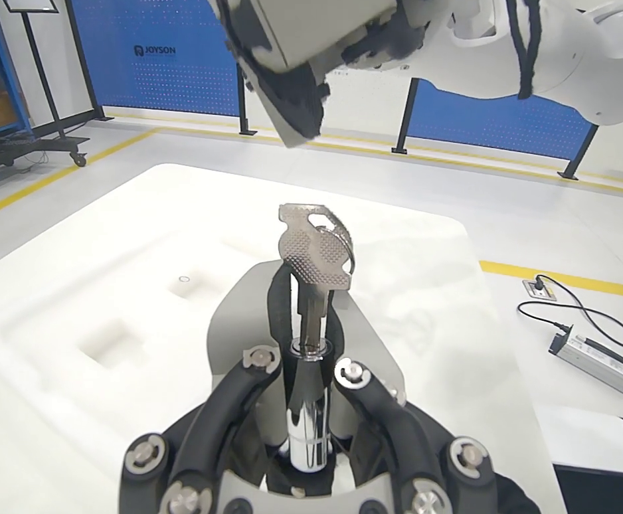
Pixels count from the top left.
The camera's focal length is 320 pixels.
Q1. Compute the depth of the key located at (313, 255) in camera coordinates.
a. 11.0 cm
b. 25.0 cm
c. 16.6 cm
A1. a

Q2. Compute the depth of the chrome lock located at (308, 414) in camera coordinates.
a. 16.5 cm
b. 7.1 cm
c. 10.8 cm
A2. c

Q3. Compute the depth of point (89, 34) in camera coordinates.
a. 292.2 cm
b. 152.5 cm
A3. a

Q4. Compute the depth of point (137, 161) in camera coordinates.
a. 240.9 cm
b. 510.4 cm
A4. a

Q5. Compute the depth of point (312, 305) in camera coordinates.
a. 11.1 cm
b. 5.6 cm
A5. a

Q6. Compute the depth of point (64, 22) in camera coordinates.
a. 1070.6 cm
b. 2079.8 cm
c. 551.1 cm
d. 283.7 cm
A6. d

